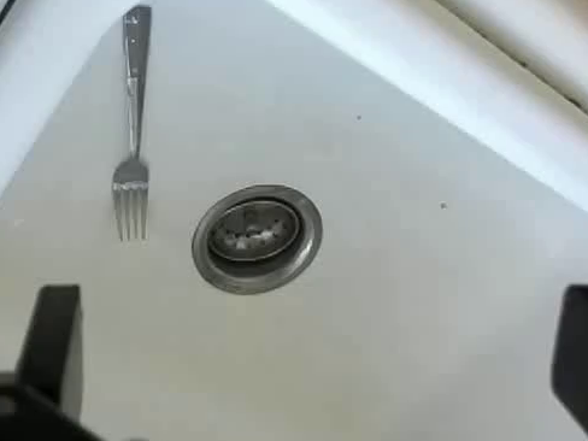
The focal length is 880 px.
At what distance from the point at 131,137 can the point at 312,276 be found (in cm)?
21.8

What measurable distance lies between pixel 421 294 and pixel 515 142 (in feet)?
1.039

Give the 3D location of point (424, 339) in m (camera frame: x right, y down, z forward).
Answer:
(0.120, 0.112, 0.863)

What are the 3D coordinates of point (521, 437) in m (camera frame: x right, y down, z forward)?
(0.215, 0.210, 0.901)

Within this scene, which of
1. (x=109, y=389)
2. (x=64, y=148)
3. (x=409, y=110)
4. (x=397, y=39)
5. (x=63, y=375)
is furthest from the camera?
(x=109, y=389)

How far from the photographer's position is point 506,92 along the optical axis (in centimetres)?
50.9

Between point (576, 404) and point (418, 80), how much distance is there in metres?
0.345

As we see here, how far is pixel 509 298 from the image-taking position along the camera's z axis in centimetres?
86.4

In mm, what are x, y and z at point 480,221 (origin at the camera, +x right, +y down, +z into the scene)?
(158, 0, 803)

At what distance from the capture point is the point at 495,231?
0.815 m

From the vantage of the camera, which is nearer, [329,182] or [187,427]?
[329,182]

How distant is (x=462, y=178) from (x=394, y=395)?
243 mm

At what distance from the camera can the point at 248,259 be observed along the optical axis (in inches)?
30.05

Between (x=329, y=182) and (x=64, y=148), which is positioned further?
(x=329, y=182)

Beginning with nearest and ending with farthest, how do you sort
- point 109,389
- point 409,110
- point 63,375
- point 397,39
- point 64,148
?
point 63,375 < point 397,39 < point 64,148 < point 409,110 < point 109,389

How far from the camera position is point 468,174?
0.771 metres

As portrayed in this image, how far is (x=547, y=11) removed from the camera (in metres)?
0.503

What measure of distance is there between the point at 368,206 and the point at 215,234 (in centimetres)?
13.1

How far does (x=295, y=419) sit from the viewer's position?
871mm

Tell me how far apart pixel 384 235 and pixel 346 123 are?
0.121 meters

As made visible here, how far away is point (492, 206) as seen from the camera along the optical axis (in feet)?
2.617

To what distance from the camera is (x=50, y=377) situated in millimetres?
122

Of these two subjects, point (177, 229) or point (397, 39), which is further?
point (177, 229)
